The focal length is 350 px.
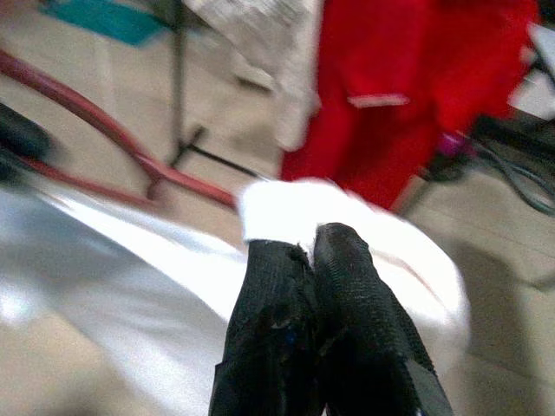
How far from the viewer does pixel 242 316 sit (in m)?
0.061

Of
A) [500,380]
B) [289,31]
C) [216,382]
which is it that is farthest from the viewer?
[500,380]

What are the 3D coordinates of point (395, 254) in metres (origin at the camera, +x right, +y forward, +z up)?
(0.038, 0.113, -0.016)

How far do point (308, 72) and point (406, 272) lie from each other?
642 mm

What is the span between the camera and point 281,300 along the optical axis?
62 mm

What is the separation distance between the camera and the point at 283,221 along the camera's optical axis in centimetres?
8.5

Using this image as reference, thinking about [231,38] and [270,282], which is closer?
[270,282]

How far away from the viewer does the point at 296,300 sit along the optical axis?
2.46 inches

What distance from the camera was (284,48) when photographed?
692mm

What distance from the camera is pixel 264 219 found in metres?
0.084

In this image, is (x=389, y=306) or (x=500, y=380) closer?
(x=389, y=306)

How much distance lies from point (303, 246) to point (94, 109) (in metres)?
0.136

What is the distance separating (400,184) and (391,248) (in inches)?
31.11

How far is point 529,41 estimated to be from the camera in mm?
562

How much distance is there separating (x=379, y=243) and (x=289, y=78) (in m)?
0.652

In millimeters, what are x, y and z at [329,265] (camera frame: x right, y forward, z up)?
(11, 72, -12)

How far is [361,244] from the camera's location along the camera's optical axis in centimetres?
7.8

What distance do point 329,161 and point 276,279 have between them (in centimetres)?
80.1

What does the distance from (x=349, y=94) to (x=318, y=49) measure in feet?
0.410

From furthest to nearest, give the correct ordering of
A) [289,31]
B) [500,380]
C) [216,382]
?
[500,380] > [289,31] > [216,382]

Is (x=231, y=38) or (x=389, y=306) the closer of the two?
(x=389, y=306)

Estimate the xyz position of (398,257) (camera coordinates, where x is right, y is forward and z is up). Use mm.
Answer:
(39, 114, -17)

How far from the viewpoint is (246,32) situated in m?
0.704
